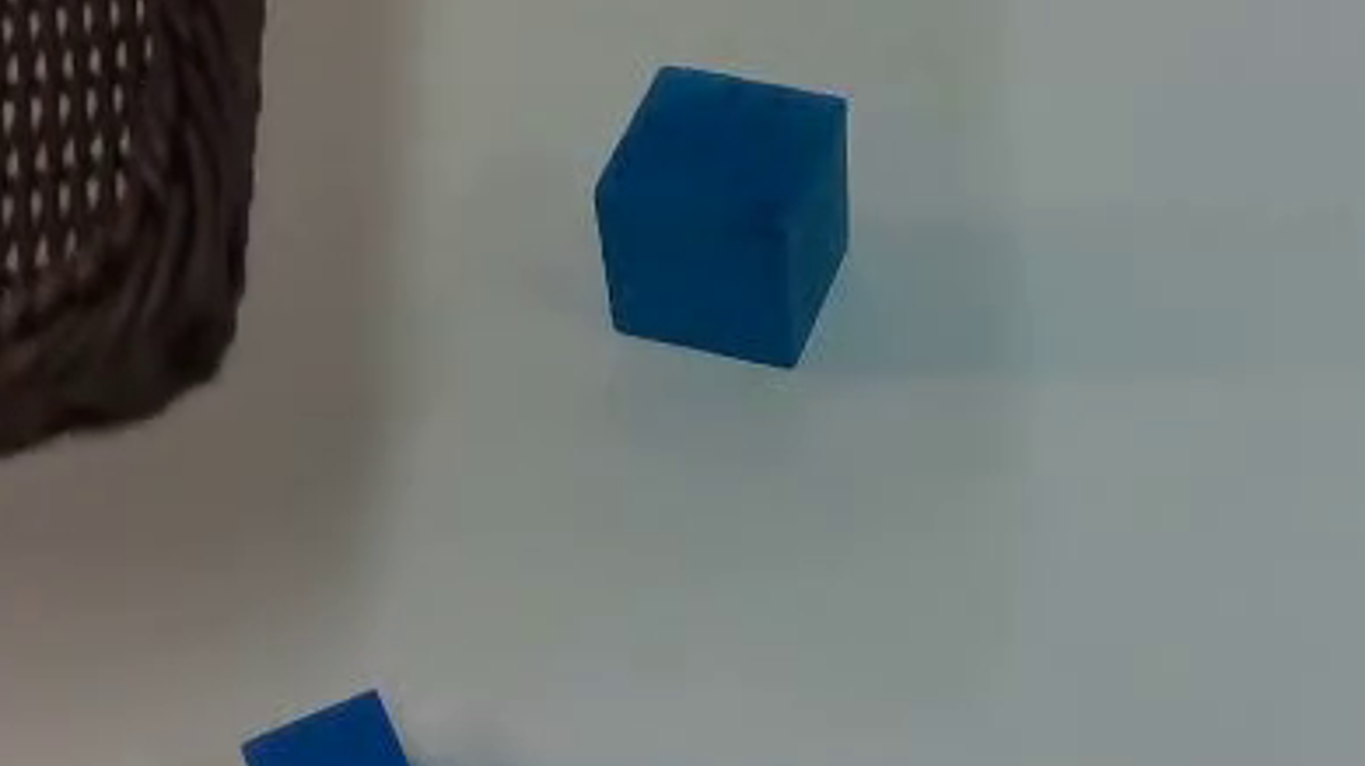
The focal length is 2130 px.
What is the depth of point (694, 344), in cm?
53.4
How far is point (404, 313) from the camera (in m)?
0.551
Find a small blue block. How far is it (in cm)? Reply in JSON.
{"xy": [722, 194], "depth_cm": 49.7}
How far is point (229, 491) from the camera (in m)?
0.514
